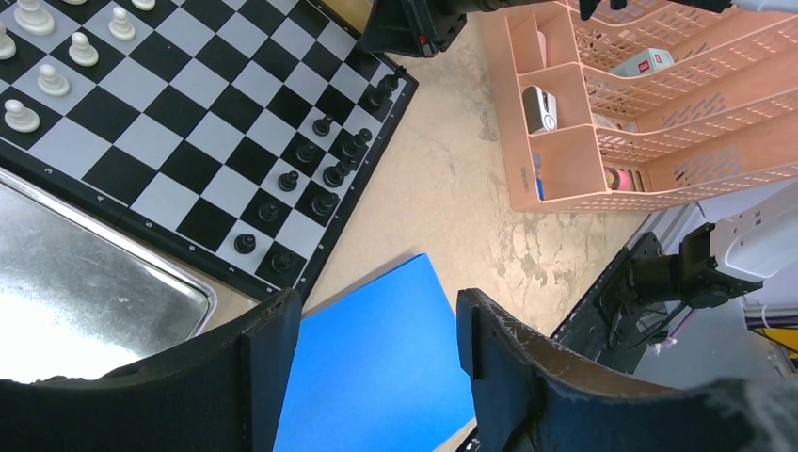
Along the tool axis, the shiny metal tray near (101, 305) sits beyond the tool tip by 6.2 cm.
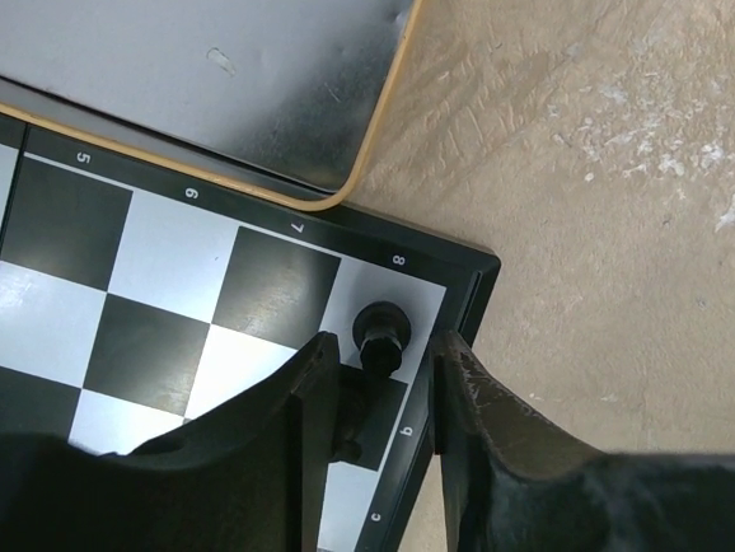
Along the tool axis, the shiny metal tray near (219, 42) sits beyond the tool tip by 7.5 cm.
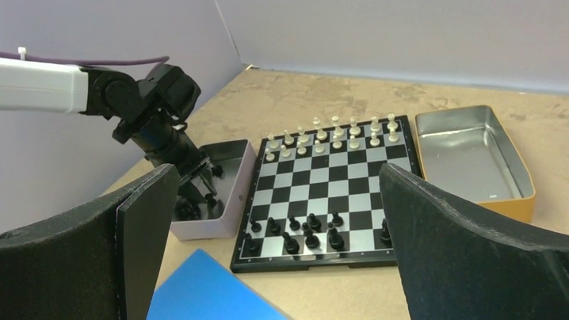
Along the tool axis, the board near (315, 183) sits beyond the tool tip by 20.8 cm.
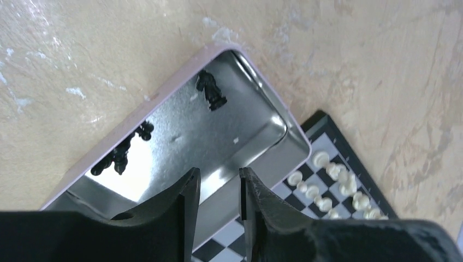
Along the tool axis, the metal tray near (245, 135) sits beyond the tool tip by 7.0 cm.
